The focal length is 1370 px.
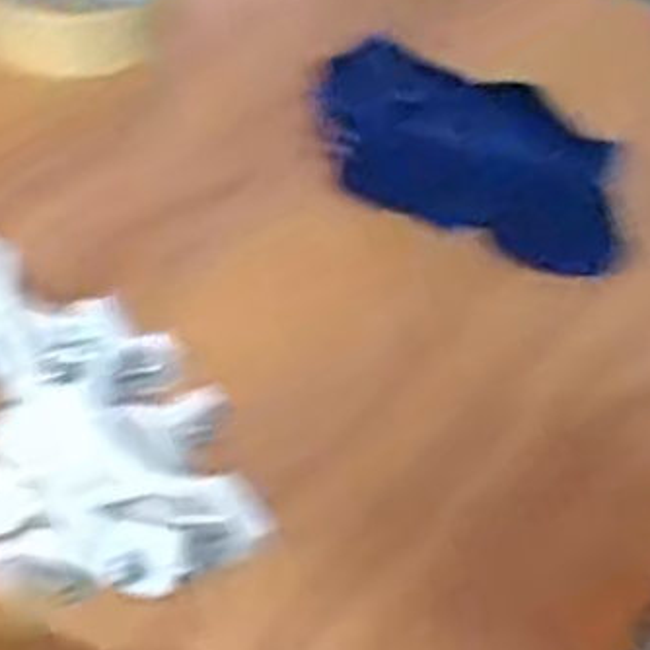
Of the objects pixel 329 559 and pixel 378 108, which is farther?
pixel 378 108

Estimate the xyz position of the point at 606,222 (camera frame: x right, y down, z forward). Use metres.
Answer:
(0.105, -0.038, 0.526)

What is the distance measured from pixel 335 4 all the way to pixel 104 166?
0.238 meters

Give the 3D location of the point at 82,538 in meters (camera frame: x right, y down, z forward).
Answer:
(-0.065, 0.057, 0.366)

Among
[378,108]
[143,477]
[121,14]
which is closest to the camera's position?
[143,477]

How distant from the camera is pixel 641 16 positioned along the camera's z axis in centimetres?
71.0

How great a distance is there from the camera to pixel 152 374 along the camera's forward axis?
1.400 ft

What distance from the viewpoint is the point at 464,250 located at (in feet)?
1.690

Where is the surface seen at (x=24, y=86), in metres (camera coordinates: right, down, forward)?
(-0.130, -0.103, 0.584)

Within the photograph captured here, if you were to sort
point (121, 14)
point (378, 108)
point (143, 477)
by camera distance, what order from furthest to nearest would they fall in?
point (121, 14)
point (378, 108)
point (143, 477)

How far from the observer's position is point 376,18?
0.750 meters

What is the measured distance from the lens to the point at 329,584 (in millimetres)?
383

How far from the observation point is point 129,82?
0.597m

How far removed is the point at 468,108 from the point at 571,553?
215 mm

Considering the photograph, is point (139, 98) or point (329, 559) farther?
point (139, 98)

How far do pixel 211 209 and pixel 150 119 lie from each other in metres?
0.080

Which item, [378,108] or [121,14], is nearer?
[378,108]

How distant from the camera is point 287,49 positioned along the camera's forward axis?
724 millimetres

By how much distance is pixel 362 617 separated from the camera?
375 mm

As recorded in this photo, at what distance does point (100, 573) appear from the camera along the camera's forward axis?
1.194 feet

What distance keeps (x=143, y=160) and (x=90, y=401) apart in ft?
0.587

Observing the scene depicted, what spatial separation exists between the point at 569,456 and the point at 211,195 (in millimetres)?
176

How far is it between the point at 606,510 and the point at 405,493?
0.195 feet
